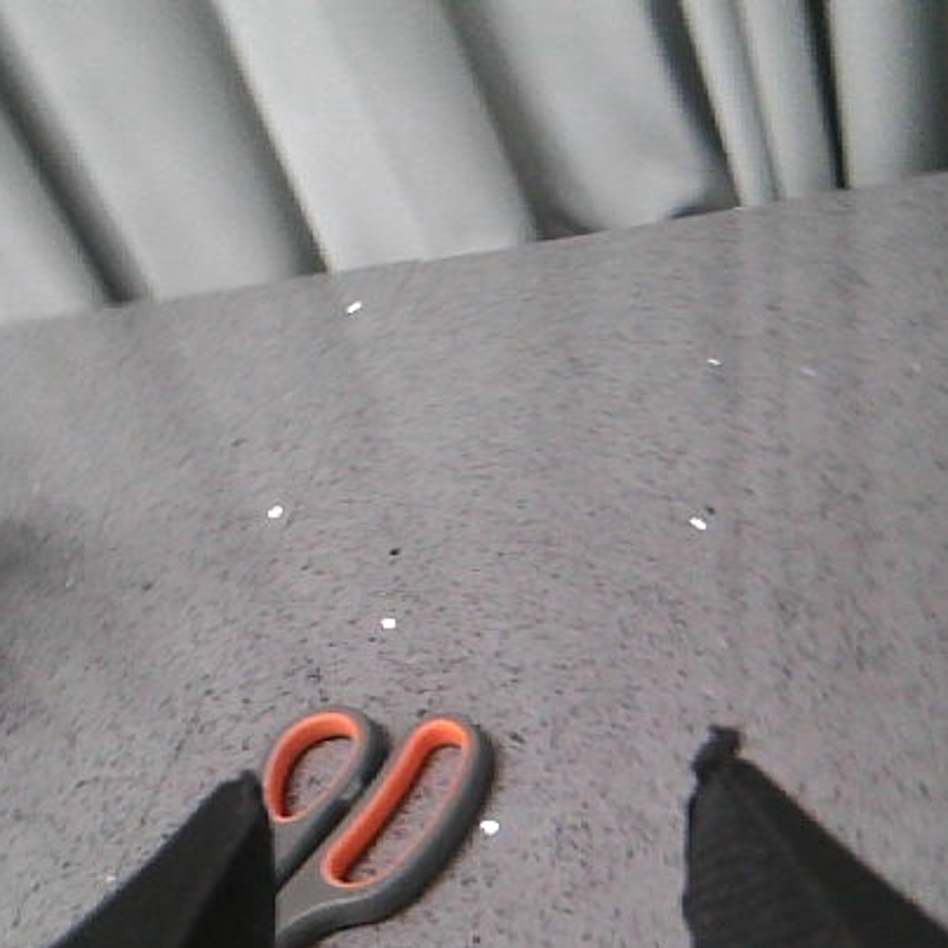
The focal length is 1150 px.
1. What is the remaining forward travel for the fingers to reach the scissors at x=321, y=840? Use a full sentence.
Ignoring sideways offset, the scissors at x=321, y=840 is ahead of the fingertips along the gripper's axis by 196 mm.
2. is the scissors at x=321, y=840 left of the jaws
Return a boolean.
True
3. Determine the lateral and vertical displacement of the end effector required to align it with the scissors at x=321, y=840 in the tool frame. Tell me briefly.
The gripper should go 48 mm left and 136 mm down.
